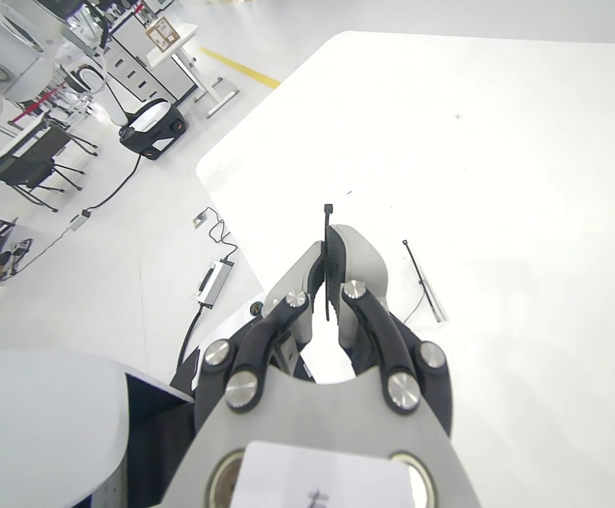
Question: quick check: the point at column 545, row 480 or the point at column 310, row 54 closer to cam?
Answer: point at column 545, row 480

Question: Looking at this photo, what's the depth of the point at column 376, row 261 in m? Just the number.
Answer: 0.1

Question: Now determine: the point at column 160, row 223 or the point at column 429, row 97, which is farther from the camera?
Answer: point at column 160, row 223

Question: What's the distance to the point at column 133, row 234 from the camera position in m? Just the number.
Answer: 2.0

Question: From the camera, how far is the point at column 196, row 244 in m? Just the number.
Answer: 1.6

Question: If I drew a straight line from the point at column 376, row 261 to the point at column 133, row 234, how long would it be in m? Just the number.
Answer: 2.6

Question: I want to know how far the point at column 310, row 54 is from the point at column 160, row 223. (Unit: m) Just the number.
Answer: 2.1

